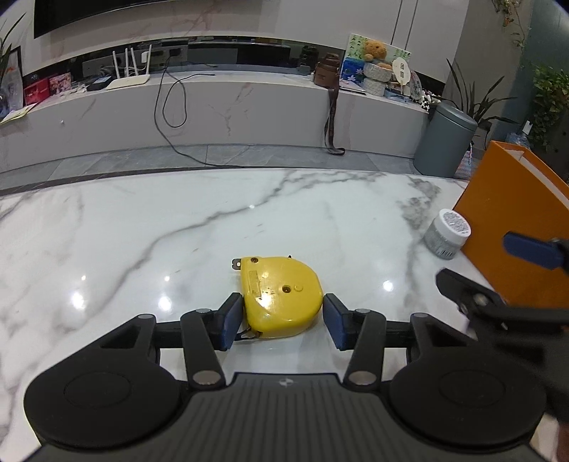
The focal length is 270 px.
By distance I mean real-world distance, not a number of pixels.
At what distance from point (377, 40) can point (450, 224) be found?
140.2cm

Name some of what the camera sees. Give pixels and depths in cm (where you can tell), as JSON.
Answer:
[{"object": "black cable", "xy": [163, 112]}, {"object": "grey bin", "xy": [444, 139], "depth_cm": 109.5}, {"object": "long low marble console", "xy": [248, 106], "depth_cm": 104.3}, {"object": "dark screen", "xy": [74, 10]}, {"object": "glossy white marble tabletop", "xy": [149, 227], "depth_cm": 20.6}]

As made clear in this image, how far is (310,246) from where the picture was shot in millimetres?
218

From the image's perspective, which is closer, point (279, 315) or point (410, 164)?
point (279, 315)

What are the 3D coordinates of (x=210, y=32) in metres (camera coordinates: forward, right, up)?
(0.952, -0.360, 0.980)

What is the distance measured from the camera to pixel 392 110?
45.49 inches

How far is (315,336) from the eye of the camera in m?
0.162

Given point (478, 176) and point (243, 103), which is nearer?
point (478, 176)

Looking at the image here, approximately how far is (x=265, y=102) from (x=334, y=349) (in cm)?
110.9

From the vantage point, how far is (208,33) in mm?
951

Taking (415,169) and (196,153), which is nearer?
(196,153)

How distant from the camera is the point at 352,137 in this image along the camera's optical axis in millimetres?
1239

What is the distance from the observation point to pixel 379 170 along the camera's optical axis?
3.949 feet

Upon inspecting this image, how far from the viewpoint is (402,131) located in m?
1.250

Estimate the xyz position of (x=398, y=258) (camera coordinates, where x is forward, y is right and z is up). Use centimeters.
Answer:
(22.3, 10.1, -1.9)

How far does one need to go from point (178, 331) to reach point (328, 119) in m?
1.227

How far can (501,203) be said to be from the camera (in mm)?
189

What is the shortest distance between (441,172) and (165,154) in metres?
1.367
